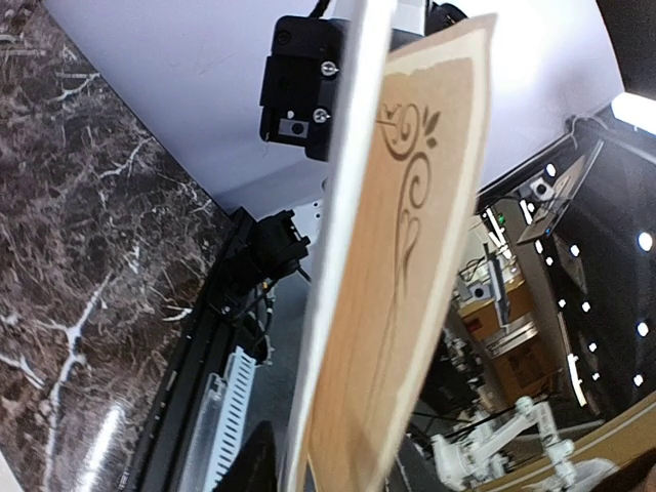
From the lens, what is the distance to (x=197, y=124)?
65.3 cm

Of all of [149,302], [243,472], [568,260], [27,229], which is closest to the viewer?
[243,472]

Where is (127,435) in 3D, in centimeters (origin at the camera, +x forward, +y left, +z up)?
(27.5, 18.7, -18.3)

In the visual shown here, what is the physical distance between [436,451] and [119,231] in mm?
920

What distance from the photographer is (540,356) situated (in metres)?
4.060

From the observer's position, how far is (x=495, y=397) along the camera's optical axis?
4041 mm

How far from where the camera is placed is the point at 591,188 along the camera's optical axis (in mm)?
3134

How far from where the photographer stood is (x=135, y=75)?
596 mm

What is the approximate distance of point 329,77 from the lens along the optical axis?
6.02 inches

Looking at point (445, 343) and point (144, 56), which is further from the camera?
point (445, 343)

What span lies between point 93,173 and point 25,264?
7.51 inches

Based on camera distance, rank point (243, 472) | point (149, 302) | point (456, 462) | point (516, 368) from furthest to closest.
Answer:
1. point (516, 368)
2. point (456, 462)
3. point (149, 302)
4. point (243, 472)

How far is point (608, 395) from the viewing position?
11.231 feet

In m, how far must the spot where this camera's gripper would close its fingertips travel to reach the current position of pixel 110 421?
0.292

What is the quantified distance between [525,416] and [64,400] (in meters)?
0.977

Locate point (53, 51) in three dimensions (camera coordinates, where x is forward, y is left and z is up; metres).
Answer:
(0.427, 0.466, 0.343)

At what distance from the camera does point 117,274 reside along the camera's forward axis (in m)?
0.376

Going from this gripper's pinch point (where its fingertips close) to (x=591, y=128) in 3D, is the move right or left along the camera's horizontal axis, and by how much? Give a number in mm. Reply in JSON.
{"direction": "right", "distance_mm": 550}

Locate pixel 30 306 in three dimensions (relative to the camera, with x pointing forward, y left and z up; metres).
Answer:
(0.255, 0.277, -0.057)

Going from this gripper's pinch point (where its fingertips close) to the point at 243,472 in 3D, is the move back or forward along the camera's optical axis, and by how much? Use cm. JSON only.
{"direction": "back", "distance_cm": 2.7}

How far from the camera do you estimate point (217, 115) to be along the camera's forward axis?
2.116 ft

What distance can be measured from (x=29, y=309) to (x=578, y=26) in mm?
1011

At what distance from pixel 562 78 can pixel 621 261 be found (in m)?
4.130

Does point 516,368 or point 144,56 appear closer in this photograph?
point 144,56

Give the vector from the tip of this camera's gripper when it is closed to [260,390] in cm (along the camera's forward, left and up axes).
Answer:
(38.8, 8.8, -15.4)

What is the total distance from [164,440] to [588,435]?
2.436 metres
